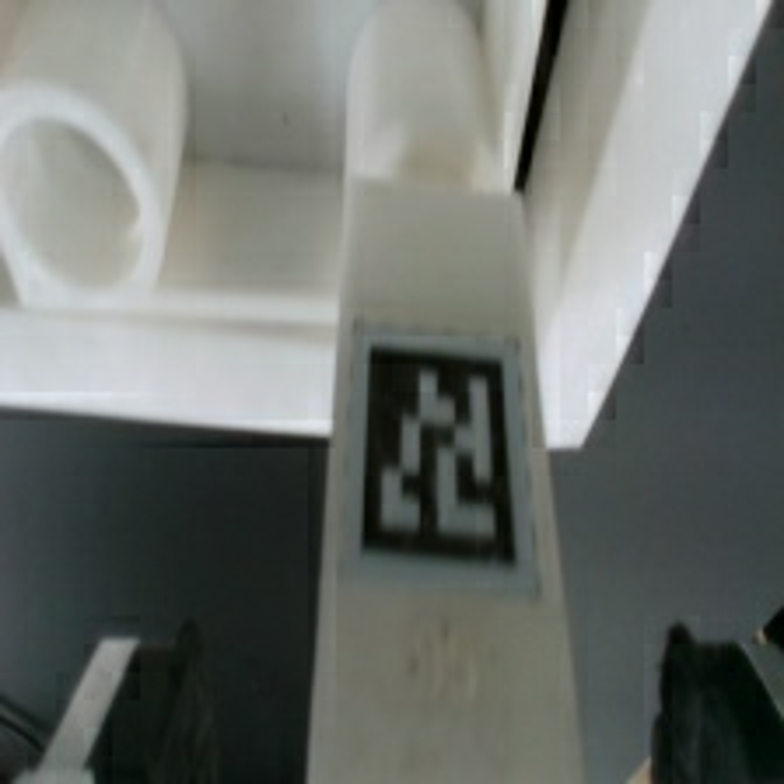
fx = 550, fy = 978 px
[request] Does a 4.6 centimetres opening suffice to grasp the black-and-white square tag across its width? Reply YES or NO.
[reply] YES
